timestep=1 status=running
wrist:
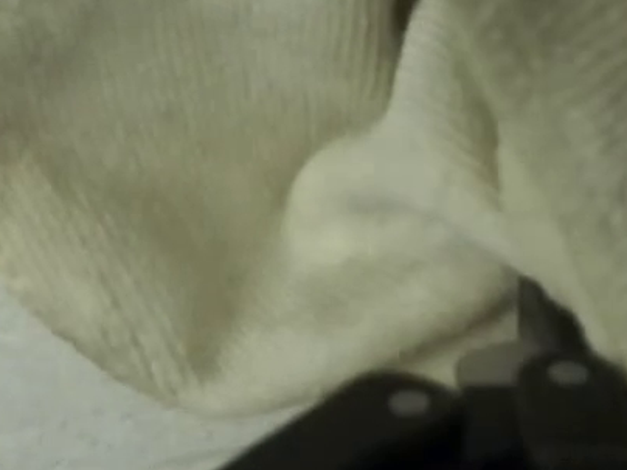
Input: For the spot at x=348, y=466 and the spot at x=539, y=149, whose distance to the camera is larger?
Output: The spot at x=539, y=149
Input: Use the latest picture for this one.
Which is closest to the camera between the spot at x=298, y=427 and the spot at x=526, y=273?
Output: The spot at x=298, y=427
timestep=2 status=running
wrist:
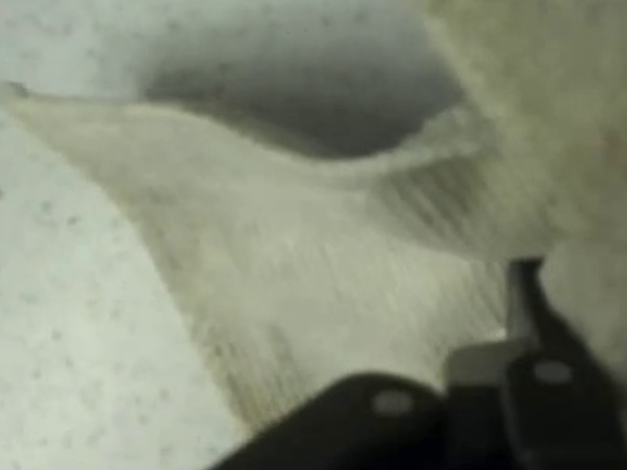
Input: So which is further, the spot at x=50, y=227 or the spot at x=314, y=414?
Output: The spot at x=50, y=227
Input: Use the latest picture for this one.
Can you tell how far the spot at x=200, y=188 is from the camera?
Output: 181 mm
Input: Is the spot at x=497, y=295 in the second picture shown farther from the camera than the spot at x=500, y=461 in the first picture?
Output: Yes
